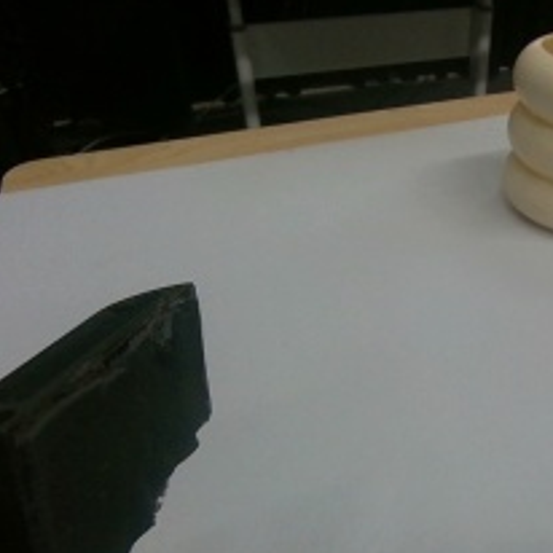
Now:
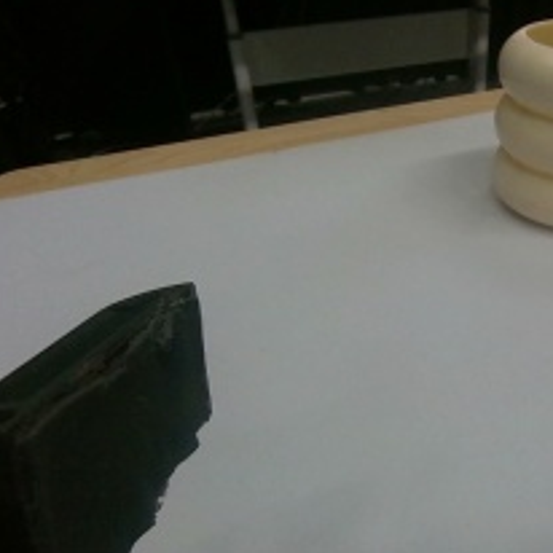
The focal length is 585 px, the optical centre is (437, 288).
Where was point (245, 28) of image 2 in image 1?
[248, 20]
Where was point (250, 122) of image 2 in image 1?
[252, 114]
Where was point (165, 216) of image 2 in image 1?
[183, 211]
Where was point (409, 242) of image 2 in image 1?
[422, 244]
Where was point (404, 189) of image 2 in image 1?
[416, 191]
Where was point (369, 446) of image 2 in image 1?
[389, 440]
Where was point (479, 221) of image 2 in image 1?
[490, 224]
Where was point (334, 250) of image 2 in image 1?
[350, 250]
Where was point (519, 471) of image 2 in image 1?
[532, 465]
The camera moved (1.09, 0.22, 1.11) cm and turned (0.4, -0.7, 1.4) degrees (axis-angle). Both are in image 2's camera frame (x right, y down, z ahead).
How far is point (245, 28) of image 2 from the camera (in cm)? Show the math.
Same point in image 1: (248, 20)
Lens distortion: small
Without the rotation = (248, 20) rotated by (-0.4, 0.7, -1.4) degrees = (250, 31)
Parallax in x = 250 - 245 = 5 px, too small to triangulate
Estimated depth ≈ 162.4 cm
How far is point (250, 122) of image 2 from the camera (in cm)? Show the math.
Same point in image 1: (252, 114)
Lens distortion: small
Without the rotation = (252, 114) rotated by (-0.4, 0.7, -1.4) degrees = (256, 124)
Parallax in x = 256 - 250 = 6 px, too small to triangulate
Estimated depth ≈ 165.9 cm
